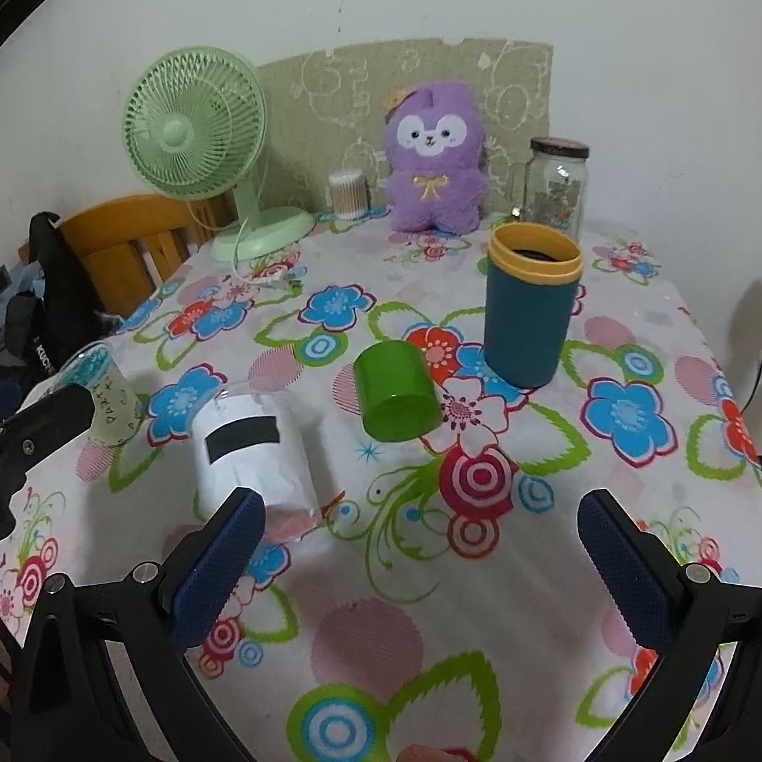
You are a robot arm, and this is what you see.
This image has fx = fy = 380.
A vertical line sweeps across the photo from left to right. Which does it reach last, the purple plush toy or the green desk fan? The purple plush toy.
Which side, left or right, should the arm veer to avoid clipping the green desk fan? Right.
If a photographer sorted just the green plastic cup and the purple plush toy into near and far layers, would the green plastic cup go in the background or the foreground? The foreground.
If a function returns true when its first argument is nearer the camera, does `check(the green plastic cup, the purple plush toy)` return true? Yes.
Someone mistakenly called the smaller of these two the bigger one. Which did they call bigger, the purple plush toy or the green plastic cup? The green plastic cup.
